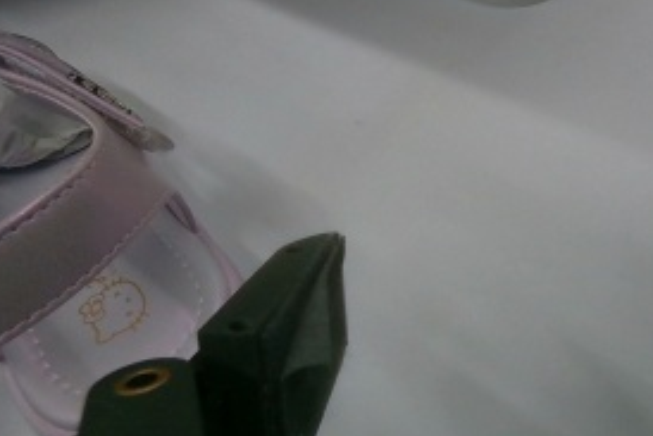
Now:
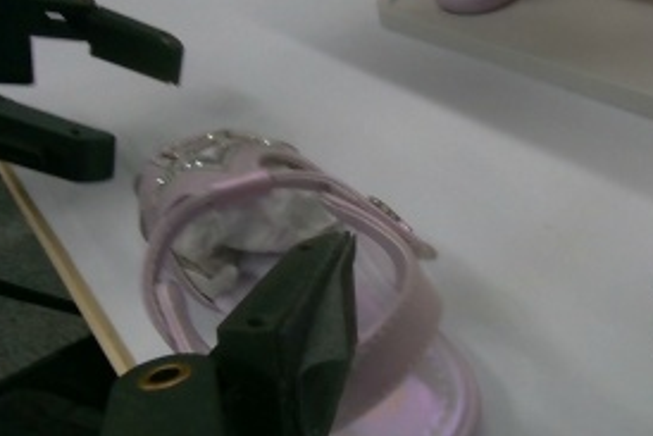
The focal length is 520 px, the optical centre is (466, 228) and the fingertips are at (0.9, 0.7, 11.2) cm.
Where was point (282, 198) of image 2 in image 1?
out of view
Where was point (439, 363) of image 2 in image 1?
[197, 271]
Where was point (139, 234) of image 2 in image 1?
out of view
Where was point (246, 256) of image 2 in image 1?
out of view
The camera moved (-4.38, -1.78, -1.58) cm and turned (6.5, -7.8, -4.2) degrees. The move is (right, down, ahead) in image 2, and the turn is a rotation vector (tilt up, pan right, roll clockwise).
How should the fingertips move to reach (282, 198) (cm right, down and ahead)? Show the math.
Match in image 1: out of view, so can't triangulate
Depth by eye ≈ 17.4 cm
Right of the camera = (x − centre x) × depth ÷ focal length = (282 − 466) × 17.4 ÷ 520 = -6.2 cm
Down from the camera = (y − centre y) × depth ÷ focal length = (198 − 228) × 17.4 ÷ 520 = -1.0 cm
Offset = (right, down, depth) − fingertips = (-6.2, -1.0, 17.4) − (0.9, 0.7, 11.2) = (-7.1, -1.7, 6.2) cm
Between the fingers? no
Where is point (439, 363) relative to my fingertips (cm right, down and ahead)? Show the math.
Match in image 1: (197, 271)
Lens distortion: small
Corrected for the turn = (197, 271) rotated by (-6.5, 7.8, 4.2) degrees = (274, 310)
Shift in x = 274 − 439 = -165 px
Pixels from centre = 274 − 466 = -192 px
Depth = (focal length × move right − pixels from centre × move ahead) ÷ shift = (520 × (-4.38) − (-192) × (-1.58)) ÷ (-165) = (-2277.6 − 303.36) ÷ (-165) = -2580.96 ÷ (-165) = 15.6 cm
Right of the camera = (x − centre x) × depth ÷ focal length = (439 − 466) × 15.6 ÷ 520 = -0.8 cm
Down from the camera = (y − centre y) × depth ÷ focal length = (363 − 228) × 15.6 ÷ 520 = 4.0 cm
Offset = (right, down, depth) − fingertips = (-0.8, 4.0, 15.6) − (0.9, 0.7, 11.2) = (-1.7, 3.3, 4.4) cm
Between the fingers? no
